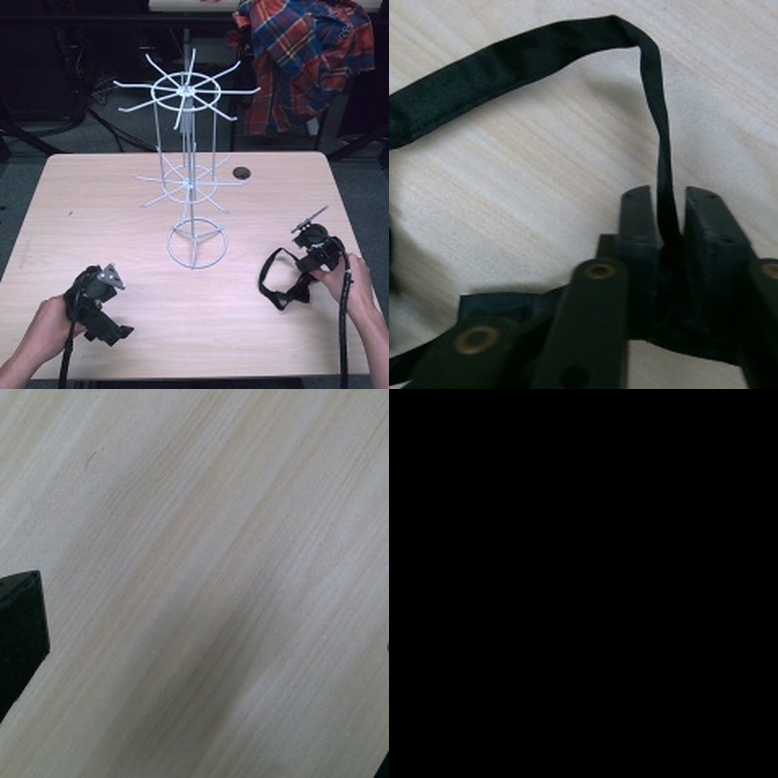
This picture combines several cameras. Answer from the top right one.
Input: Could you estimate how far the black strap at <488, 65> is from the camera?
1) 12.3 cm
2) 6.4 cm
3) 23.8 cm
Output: 1
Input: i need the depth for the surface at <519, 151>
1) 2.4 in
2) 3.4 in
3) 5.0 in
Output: 3
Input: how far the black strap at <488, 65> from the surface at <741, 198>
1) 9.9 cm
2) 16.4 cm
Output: 1
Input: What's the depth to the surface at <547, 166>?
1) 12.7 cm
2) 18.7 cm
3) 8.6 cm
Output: 1
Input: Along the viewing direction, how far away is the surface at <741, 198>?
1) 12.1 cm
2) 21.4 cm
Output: 1
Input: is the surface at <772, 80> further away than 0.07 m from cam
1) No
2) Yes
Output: 2
